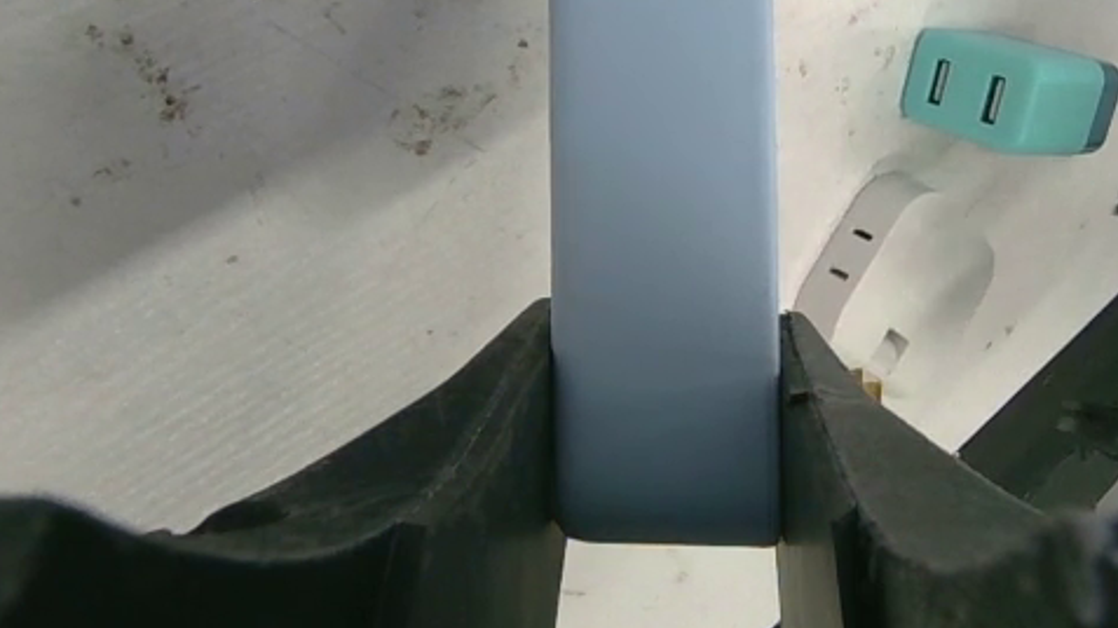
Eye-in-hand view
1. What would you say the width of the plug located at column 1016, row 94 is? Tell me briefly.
Looks like 3.0 centimeters.
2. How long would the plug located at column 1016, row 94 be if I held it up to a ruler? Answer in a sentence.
I'd say 5.7 centimeters.
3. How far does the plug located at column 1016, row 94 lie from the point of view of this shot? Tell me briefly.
25.8 centimeters or so.
